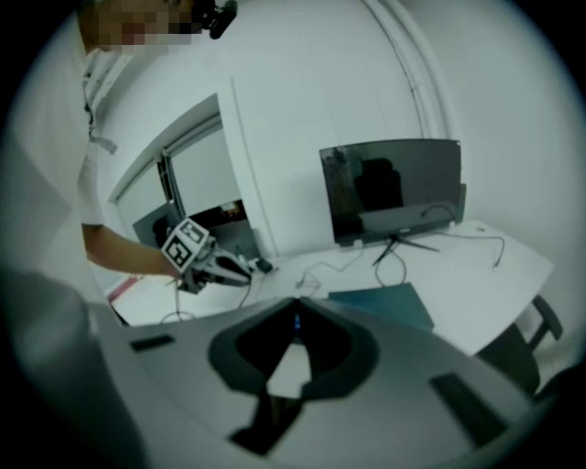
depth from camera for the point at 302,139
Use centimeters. That's 62.7 cm.
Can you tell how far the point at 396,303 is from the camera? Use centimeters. Approximately 27.3 cm.
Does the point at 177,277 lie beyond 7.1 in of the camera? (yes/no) Yes
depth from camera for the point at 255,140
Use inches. The depth is 25.3 in.
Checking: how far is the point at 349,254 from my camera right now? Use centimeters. The depth is 63.7 cm.
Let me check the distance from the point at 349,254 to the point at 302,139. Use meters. They're about 0.616 m apart.
